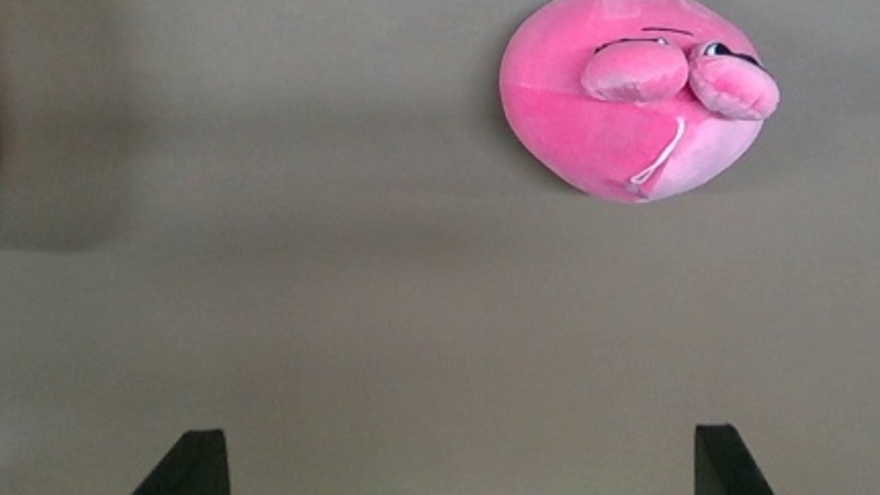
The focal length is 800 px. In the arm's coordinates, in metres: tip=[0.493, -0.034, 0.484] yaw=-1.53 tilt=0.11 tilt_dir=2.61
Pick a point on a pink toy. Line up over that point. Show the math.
Pink toy: pixel (635, 91)
Spot straight below the gripper: (525, 125)
Offset right in the picture ≈ 0.064 m
Offset up in the picture ≈ 0.035 m
Picture right, in the arm's axes = (cos(yaw), sin(yaw)) = (cos(-1.53), sin(-1.53)) = (0.041, -0.999)
Picture up, in the arm's axes = (-sin(yaw), cos(yaw)) = (0.999, 0.041)
Move = offset right · picture right + offset up · picture up = 0.064 · (0.041, -0.999) + 0.035 · (0.999, 0.041) = (0.038, -0.063) m
Target = tip + move = (0.493, -0.034) + (0.038, -0.063) = (0.531, -0.097) m
Length of the move = √(0.038² + (-0.063)²) = 0.074 m
Lined up before the move (within 0.02 m)? 0.074 ≥ 0.02, so no
